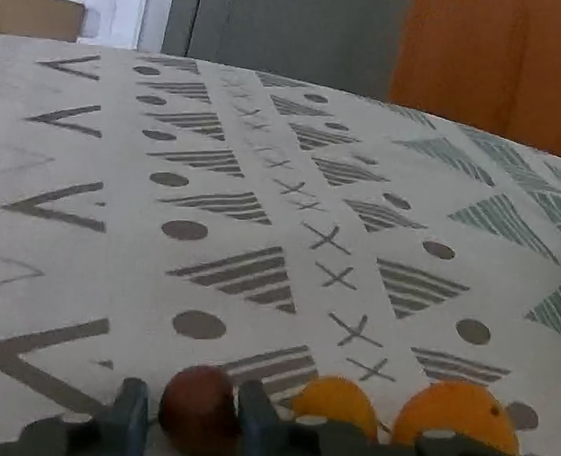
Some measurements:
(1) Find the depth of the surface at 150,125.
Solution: Approximately 31.8 centimetres.
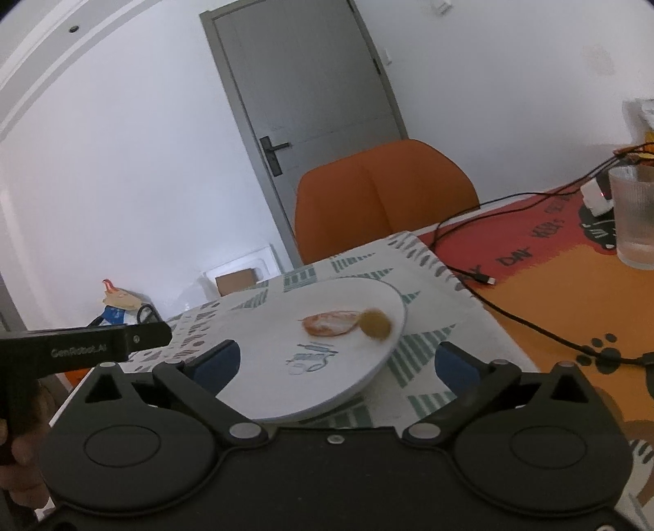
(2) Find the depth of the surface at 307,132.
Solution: Approximately 157.4 centimetres.
